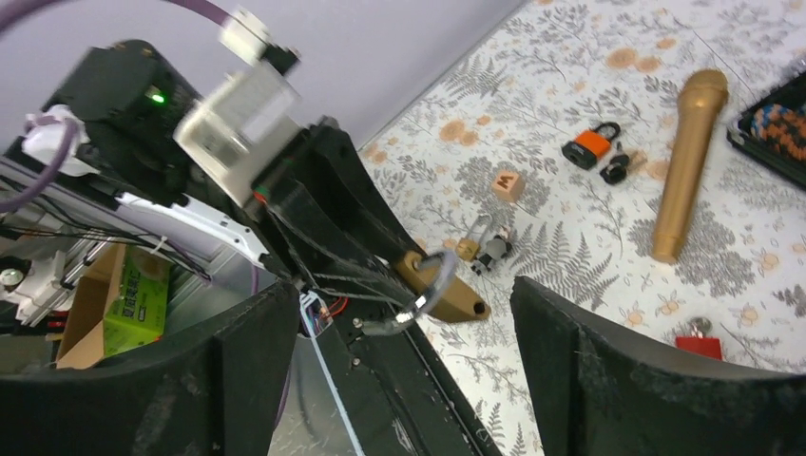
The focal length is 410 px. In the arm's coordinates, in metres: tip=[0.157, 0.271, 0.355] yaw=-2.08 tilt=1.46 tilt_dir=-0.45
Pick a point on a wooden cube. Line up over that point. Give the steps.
Wooden cube: at (508, 184)
Spot straight below the gripper: (581, 416)
Gap right in the image: about -0.027 m
Gap up in the image: about 0.280 m
Image right, in the arm's axes = (cos(yaw), sin(yaw)) = (cos(-2.08), sin(-2.08)) = (-0.487, -0.873)
Image up, in the arm's axes = (-sin(yaw), cos(yaw)) = (0.873, -0.487)
Move = gap right * image right + gap up * image up = -0.027 * (-0.487, -0.873) + 0.280 * (0.873, -0.487) = (0.258, -0.113) m
Goal = tip + move = (0.157, 0.271) + (0.258, -0.113) = (0.415, 0.158) m
Distance to move = sqrt(0.258^2 + (-0.113)^2) = 0.282 m
Lined up already (within 0.02 m)? 0.282 >= 0.02, so no
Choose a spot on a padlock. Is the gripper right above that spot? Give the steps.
Padlock: at (585, 149)
Spot straight below the gripper: (581, 416)
Gap right in the image: about 0.075 m
Gap up in the image: about 0.302 m
Image right, in the arm's axes = (cos(yaw), sin(yaw)) = (cos(-2.08), sin(-2.08)) = (-0.487, -0.873)
Image up, in the arm's axes = (-sin(yaw), cos(yaw)) = (0.873, -0.487)
Move = gap right * image right + gap up * image up = 0.075 * (-0.487, -0.873) + 0.302 * (0.873, -0.487) = (0.227, -0.213) m
Goal = tip + move = (0.157, 0.271) + (0.227, -0.213) = (0.384, 0.058) m
Distance to move = sqrt(0.227^2 + (-0.213)^2) = 0.311 m
Lined up (within 0.02 m)? 0.311 >= 0.02, so no
